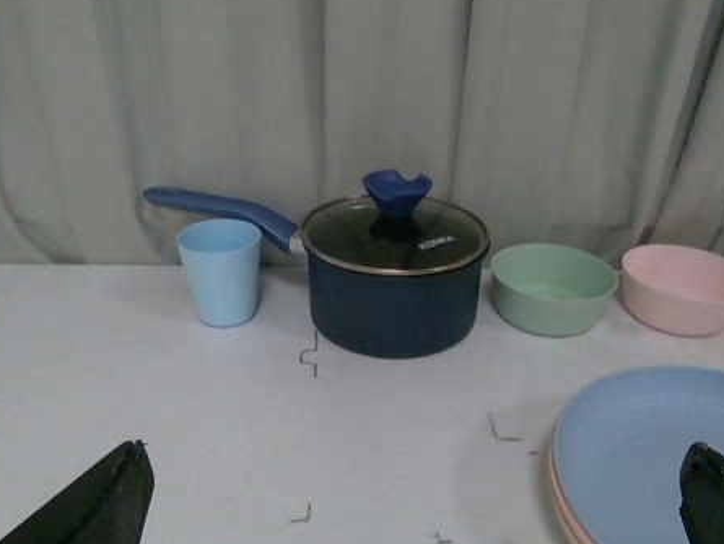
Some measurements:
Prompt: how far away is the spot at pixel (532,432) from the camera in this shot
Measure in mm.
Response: The camera is 489 millimeters from the spot at pixel (532,432).

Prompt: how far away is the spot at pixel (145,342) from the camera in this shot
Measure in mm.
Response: The camera is 583 millimeters from the spot at pixel (145,342).

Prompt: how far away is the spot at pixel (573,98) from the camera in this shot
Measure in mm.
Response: The camera is 610 millimeters from the spot at pixel (573,98).

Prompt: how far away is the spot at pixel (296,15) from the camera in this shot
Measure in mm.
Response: The camera is 575 millimeters from the spot at pixel (296,15).

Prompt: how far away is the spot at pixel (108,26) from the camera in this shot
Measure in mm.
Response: The camera is 569 millimeters from the spot at pixel (108,26).

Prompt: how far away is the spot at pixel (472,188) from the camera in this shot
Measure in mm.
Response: The camera is 656 millimeters from the spot at pixel (472,188).

